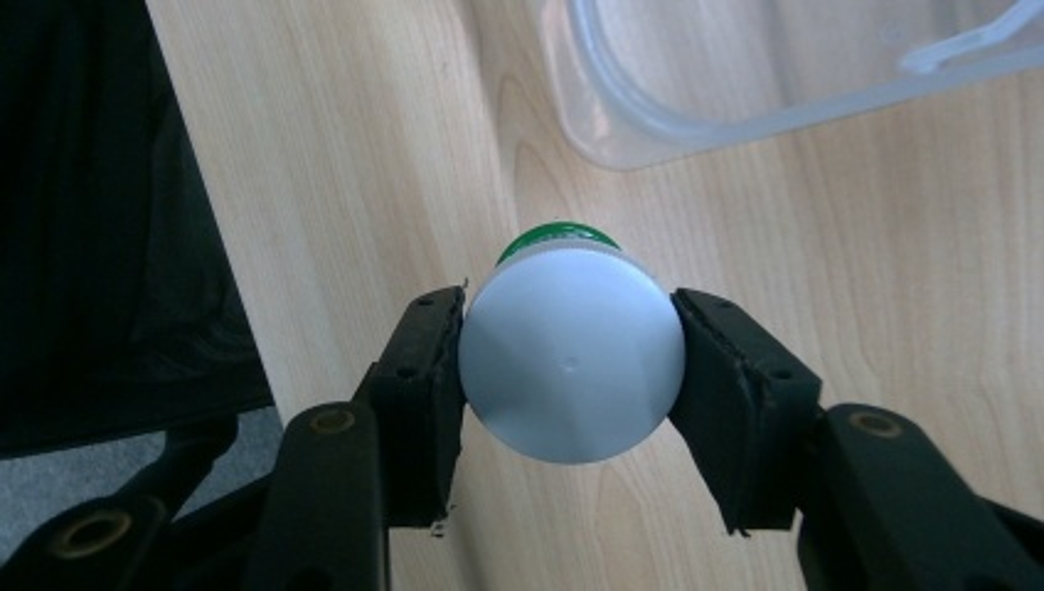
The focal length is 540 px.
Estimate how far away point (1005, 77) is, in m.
0.231
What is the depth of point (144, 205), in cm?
28.9
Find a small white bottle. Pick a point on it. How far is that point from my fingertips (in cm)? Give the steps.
Where the fingertips would meet: pixel (563, 326), depth ≈ 11.2 cm
Small white bottle: pixel (570, 368), depth ≈ 8.9 cm
Forward = object depth - fingertip depth = 8.9 - 11.2 = -2.3 cm
Right of the fingertips ≈ -0.1 cm
Down from the fingertips ≈ 0.6 cm
Total distance = sqrt(forward^2 + right^2 + down^2) = sqrt((-2.3)^2 + (-0.1)^2 + 0.6^2) = 2.4 cm
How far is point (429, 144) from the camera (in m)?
0.224
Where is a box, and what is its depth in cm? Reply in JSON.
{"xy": [764, 75], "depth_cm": 22.6}
